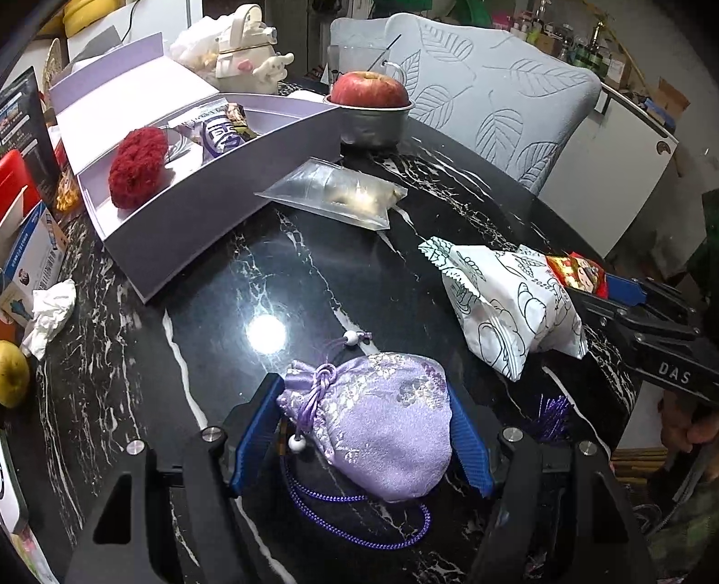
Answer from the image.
How far is the spot at <449, 447> from me, looking through this camera (metres)? A rough figure will do. Reply in plain English. -> Along the camera's viewing axis, the spot at <449, 447> is 0.09 m out.
How far is the spot at <438, 454> from me, looking through this camera (metres)? A rough figure will do. Reply in plain English. -> Along the camera's viewing axis, the spot at <438, 454> is 0.09 m out.
How far is the spot at <342, 390> from me, looking through this camera (metres)? A rough figure will do. Reply in plain English. -> Along the camera's viewing axis, the spot at <342, 390> is 0.10 m out.
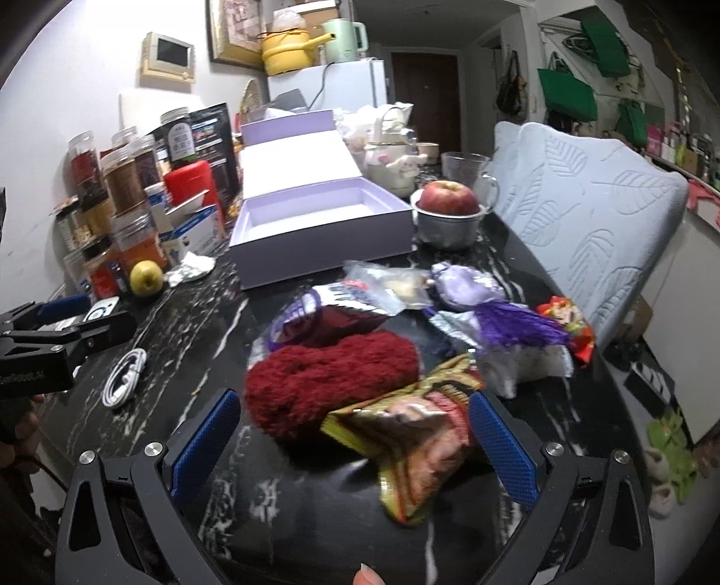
How far is the spot at <541, 334> from me, looking through this camera (metres)? A rough figure will do. Reply in plain English. -> Along the camera's viewing axis, the spot at <541, 334> is 0.13 m out.
How far is the spot at <368, 434> from me, looking through this camera (metres)? A rough figure will do. Reply in plain English. -> Along the camera's viewing axis, the spot at <368, 434> is 0.13 m out.
How far is the spot at <321, 231> from me, looking through this camera (metres)? A rough figure will do. Reply in plain English. -> Along the camera's viewing axis, the spot at <321, 231> is 0.30 m out.
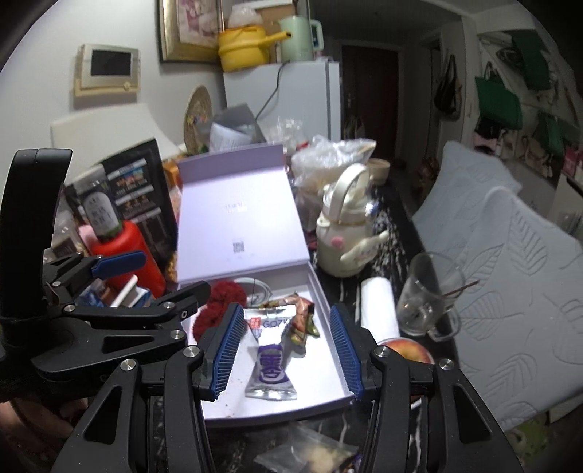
How far is the spot at <196, 124> from me, looking through this camera (metres)? A rough figure will do. Reply in plain English. -> Along the camera's viewing axis, the spot at <196, 124> is 0.55 m out.
How far is the spot at <155, 211> from me, looking through this camera (metres)? A rough figure will do. Reply in plain English. -> Along the camera's viewing axis, the spot at <155, 211> is 0.38 m out.
How far is the spot at <385, 116> from me, looking through this camera (metres)? A rough figure will do. Reply in plain English. -> Along the camera's viewing axis, the spot at <385, 116> is 2.91 m out.
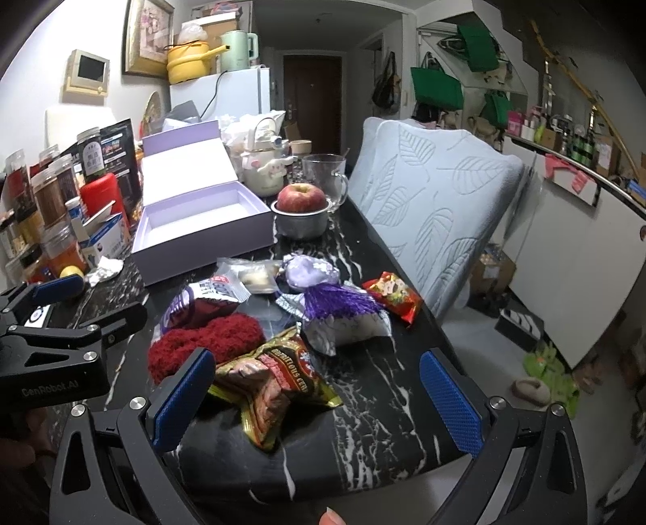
How far is the spot at <277, 85> from me, looking through this camera (metres)? A rough figure will do. Reply in plain English. -> Along the camera's viewing axis, the spot at <277, 85> is 2.94 m out.
How far is the spot at <207, 116> from me, looking through this camera (metres)? A rough figure will do. Reply in plain English. -> Along the camera's viewing axis, the spot at <207, 116> is 0.95 m out.
How far is the spot at <280, 487> from me, looking through this camera (metres)? A rough figure will do. Reply in plain English. -> Along the camera's viewing axis, the spot at <280, 487> is 0.13 m out.
